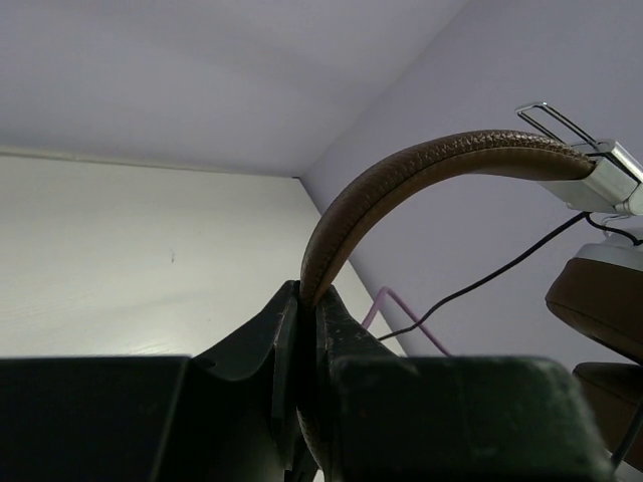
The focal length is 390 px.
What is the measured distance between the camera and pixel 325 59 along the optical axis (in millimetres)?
710

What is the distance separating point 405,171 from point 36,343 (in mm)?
471

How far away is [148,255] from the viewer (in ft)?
1.914

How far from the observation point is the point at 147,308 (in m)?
0.532

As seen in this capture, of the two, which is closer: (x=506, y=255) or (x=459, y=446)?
(x=459, y=446)

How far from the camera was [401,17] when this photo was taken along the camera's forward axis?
28.08 inches

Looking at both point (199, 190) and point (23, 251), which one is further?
point (199, 190)

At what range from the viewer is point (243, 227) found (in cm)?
77.1

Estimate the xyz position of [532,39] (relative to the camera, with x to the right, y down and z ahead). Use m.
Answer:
(0.374, -0.372, 0.697)

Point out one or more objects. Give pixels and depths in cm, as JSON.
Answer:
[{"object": "brown headband", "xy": [422, 166], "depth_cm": 11.6}]

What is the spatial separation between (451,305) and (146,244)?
60.5 cm

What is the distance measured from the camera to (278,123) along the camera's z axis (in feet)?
2.630

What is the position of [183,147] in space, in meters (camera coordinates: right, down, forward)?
(-0.258, -0.182, 0.716)

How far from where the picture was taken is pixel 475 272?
0.799 meters

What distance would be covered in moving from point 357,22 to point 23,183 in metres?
0.567

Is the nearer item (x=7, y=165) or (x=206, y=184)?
(x=7, y=165)

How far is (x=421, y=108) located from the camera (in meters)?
0.837

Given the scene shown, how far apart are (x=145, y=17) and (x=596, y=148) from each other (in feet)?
1.752
